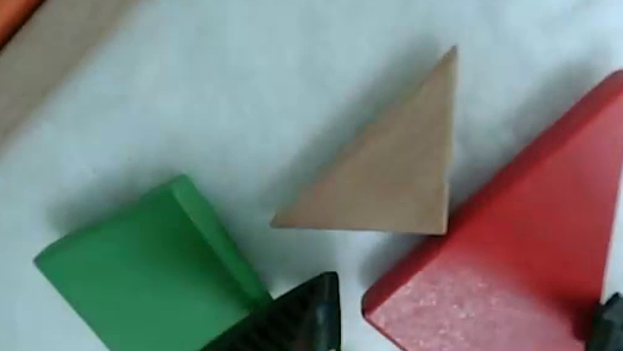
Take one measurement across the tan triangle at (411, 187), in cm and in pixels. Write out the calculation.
Actual span: about 2.3 cm
Endpoints: (360, 132), (446, 224)
Apparent span = sqrt((446 - 360)^2 + (224 - 132)^2) = 126 px
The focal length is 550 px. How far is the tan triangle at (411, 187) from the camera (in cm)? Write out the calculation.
Depth = focal length * actual span / apparent span = 550 * 2.3 / 126 = 10.0 cm
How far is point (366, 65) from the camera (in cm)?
10.0
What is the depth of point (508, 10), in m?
0.096
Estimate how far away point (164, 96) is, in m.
0.103
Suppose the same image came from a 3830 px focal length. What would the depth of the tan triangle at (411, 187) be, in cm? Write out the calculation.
Depth = focal length * actual span / apparent span = 3830 * 2.3 / 126 = 69.9 cm
